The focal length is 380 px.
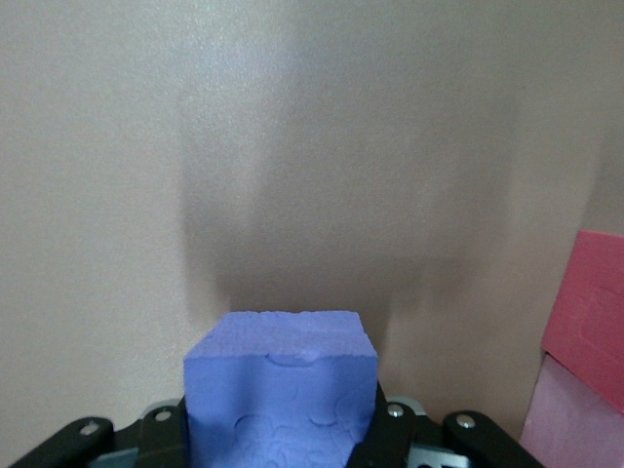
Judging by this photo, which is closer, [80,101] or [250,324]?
[250,324]

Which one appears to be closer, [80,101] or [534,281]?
[80,101]

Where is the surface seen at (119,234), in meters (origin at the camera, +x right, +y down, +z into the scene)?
(-0.085, -0.001, 0.163)

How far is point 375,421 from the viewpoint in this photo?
0.108 metres

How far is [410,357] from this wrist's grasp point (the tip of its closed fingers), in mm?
58

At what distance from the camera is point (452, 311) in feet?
0.579

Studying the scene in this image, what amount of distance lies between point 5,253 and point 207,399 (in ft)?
0.405

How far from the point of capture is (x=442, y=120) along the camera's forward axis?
0.538 feet

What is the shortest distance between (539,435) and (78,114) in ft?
0.818

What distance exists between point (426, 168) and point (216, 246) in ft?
0.323

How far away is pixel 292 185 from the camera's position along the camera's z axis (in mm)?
165

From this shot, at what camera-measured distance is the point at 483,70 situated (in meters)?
0.162

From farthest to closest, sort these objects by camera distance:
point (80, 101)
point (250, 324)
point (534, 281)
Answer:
point (534, 281) > point (80, 101) > point (250, 324)

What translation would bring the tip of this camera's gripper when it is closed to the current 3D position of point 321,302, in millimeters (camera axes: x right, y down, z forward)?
(14, -29, 8)

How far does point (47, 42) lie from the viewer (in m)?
0.152

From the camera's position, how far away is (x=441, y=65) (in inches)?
6.34

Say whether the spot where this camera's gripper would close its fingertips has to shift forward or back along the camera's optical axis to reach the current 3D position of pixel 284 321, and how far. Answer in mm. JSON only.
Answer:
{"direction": "back", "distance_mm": 25}

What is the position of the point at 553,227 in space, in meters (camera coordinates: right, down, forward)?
(0.111, -0.004, 0.173)

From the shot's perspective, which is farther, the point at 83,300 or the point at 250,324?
the point at 83,300

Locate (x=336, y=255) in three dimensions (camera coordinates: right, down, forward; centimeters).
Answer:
(1.0, 0.9, 16.9)

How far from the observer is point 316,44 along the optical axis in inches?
6.20

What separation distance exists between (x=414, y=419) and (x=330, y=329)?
0.126ft

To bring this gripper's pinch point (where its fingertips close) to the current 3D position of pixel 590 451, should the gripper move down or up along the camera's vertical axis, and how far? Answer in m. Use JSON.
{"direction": "down", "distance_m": 0.023}

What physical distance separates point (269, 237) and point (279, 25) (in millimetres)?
89

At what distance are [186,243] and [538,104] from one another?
16.7 cm

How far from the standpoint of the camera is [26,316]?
0.166 metres

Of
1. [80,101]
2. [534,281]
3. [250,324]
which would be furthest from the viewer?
[534,281]
